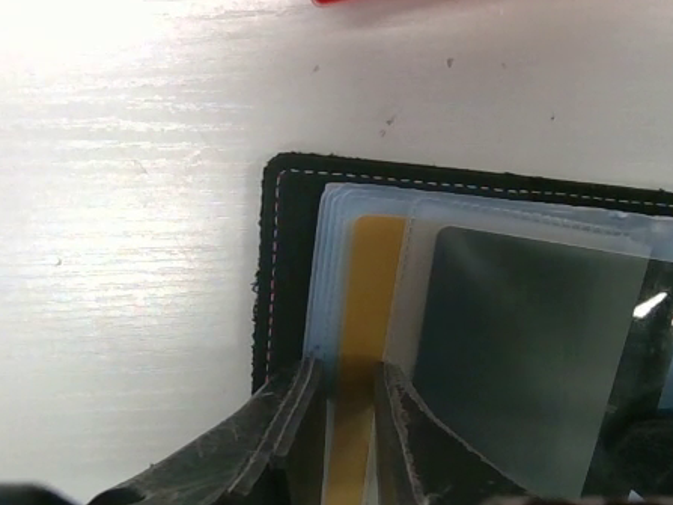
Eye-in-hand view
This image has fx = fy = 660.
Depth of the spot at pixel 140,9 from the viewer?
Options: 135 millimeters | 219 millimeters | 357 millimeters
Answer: 135 millimeters
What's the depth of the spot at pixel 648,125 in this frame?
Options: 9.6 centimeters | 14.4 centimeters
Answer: 14.4 centimeters
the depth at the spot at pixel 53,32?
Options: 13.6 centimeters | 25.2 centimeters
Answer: 13.6 centimeters
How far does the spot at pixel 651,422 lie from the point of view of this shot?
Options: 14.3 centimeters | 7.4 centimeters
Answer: 14.3 centimeters
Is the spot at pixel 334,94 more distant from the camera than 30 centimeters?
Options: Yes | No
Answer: No
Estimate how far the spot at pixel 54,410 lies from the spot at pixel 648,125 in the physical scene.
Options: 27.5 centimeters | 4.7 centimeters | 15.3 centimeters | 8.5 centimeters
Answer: 15.3 centimeters
